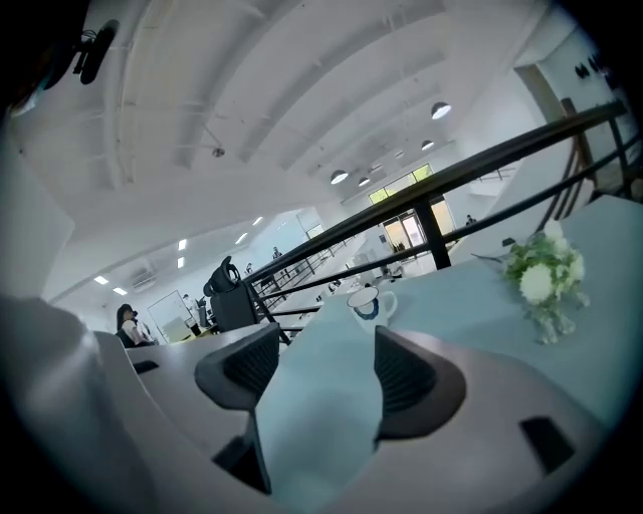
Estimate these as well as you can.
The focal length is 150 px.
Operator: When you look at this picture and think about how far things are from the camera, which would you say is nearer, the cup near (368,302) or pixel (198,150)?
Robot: The cup near (368,302).
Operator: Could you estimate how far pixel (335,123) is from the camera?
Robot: About 3.28m.
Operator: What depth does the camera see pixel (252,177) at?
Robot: About 3.48m.
